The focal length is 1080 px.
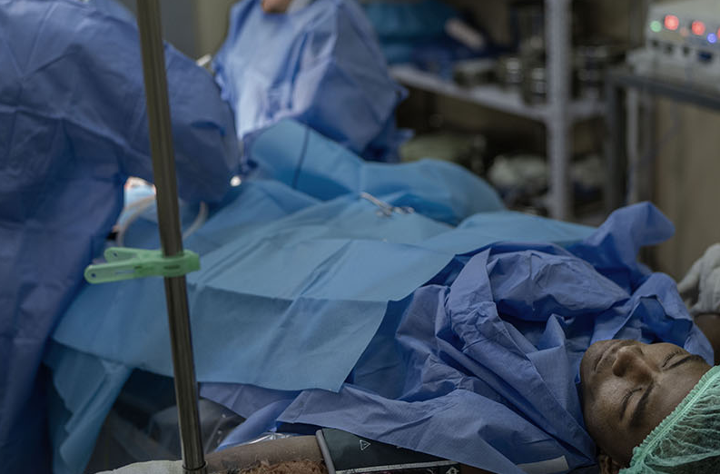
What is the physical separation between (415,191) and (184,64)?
52cm

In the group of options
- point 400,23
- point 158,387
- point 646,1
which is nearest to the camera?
point 158,387

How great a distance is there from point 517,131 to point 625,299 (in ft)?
7.76

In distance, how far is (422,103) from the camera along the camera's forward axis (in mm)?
4250

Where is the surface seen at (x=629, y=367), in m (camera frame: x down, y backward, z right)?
(0.17, -1.37, 0.34)

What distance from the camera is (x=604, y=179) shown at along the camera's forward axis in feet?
11.1

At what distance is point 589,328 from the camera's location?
61.4 inches

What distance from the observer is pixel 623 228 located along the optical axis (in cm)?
171

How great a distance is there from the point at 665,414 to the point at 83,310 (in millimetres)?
1031

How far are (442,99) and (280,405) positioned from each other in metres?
2.83

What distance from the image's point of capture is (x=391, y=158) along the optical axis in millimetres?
2725

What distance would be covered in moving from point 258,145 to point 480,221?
639mm

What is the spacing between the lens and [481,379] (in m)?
1.43

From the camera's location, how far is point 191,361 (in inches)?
42.8

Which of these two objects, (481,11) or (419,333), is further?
(481,11)

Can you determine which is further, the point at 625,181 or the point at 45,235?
the point at 625,181

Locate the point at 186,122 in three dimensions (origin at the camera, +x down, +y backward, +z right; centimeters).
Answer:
(-21, -194, -31)

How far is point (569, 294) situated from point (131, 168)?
829mm

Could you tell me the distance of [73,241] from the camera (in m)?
1.91

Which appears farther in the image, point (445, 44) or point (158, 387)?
point (445, 44)

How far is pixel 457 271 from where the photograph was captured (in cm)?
164

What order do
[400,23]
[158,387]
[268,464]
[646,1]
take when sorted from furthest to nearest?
[400,23] > [646,1] > [158,387] > [268,464]

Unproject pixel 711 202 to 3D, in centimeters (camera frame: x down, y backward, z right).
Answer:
(-11, -324, 107)
